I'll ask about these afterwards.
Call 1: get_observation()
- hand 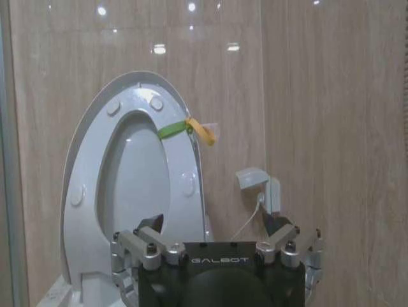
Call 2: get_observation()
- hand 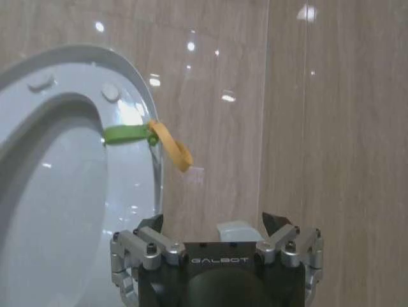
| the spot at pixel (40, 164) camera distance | 0.39 metres |
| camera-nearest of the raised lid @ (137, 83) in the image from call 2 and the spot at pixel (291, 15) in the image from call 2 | the raised lid @ (137, 83) in the image from call 2 |
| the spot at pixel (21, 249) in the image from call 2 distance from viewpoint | 0.35 metres |
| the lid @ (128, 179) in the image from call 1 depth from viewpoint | 0.63 metres |
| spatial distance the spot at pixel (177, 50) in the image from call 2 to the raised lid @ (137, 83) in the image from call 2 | 0.34 metres |
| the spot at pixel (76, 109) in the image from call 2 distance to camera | 0.41 metres |
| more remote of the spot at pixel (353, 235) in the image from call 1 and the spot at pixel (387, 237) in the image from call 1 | the spot at pixel (353, 235) in the image from call 1 |
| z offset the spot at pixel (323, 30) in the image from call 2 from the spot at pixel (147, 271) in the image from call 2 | 0.32 metres |
